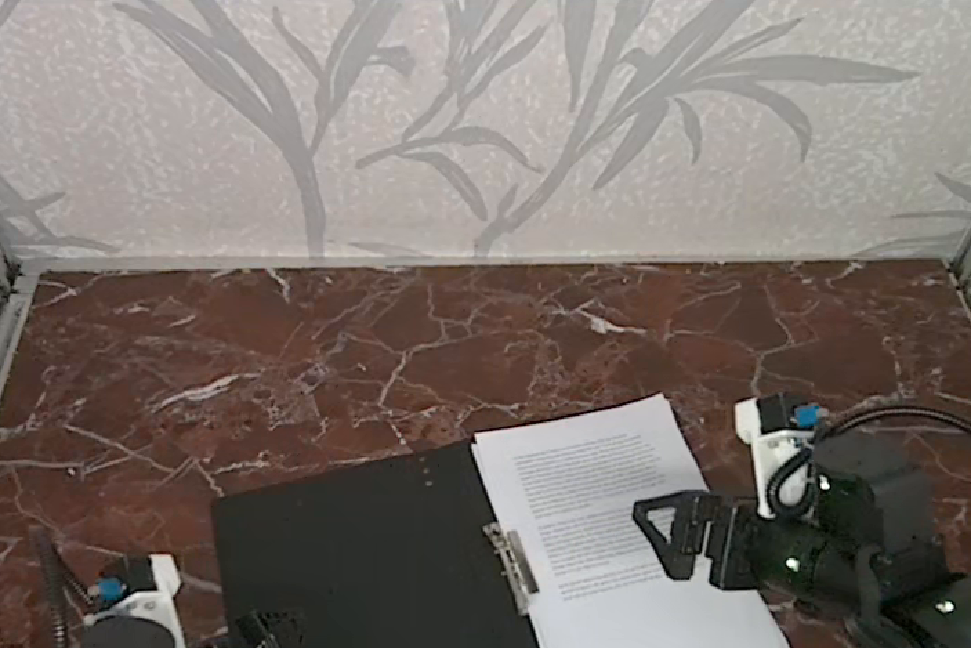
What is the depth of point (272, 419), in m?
1.096
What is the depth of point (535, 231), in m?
1.245
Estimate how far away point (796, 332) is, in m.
1.173
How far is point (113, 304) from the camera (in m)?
1.201
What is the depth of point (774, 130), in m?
1.142
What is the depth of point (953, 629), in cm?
58.6
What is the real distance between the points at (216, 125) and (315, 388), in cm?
31.3
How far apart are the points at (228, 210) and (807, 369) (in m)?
0.698
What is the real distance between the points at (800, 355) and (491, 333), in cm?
35.4
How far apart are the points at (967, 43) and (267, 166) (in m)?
0.762
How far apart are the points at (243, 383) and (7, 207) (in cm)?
36.8
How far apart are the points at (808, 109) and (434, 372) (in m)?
0.505
